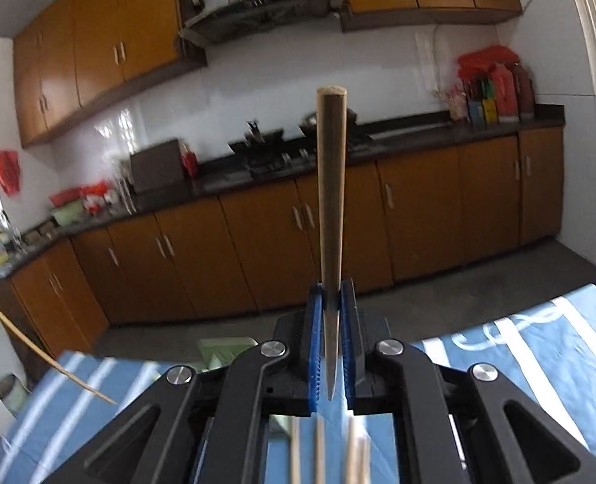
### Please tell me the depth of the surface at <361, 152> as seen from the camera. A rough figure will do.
1.3 m.

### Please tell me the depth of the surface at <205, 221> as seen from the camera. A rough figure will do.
1.4 m.

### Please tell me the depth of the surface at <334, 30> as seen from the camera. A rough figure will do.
1.5 m.

